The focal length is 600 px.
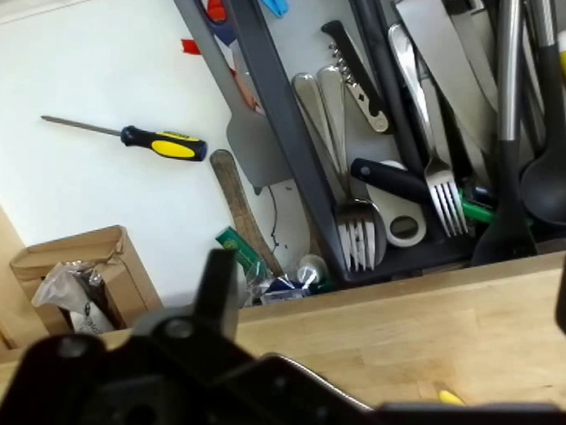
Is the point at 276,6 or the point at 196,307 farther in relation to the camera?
the point at 276,6

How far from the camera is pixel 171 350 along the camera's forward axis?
0.109 metres

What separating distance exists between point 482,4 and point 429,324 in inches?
11.19

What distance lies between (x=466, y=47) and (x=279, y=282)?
316mm

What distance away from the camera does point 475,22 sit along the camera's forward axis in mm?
541

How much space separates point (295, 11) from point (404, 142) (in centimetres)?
16.8

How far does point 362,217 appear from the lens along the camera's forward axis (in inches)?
25.55

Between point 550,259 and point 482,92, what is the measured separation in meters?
0.177

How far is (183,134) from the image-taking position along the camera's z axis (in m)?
0.665

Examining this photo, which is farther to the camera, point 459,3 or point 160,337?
point 459,3

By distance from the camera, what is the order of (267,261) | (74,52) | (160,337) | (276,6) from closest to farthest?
(160,337)
(276,6)
(74,52)
(267,261)

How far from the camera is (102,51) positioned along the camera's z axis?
63.6 centimetres

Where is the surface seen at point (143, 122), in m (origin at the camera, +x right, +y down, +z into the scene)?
(-0.155, -0.100, 0.667)

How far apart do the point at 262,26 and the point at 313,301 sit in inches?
10.51

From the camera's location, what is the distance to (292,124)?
24.04 inches

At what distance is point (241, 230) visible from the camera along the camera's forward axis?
70.6 centimetres

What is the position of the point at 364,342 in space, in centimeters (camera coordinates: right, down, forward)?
(7.0, 11.2, 51.9)

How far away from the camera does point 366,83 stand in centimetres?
58.8

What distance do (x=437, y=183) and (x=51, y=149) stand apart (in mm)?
442

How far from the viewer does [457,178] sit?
611mm

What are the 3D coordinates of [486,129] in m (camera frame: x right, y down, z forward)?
(0.195, -0.080, 0.577)

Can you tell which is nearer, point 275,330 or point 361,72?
point 275,330

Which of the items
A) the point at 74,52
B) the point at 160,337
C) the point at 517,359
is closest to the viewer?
the point at 160,337
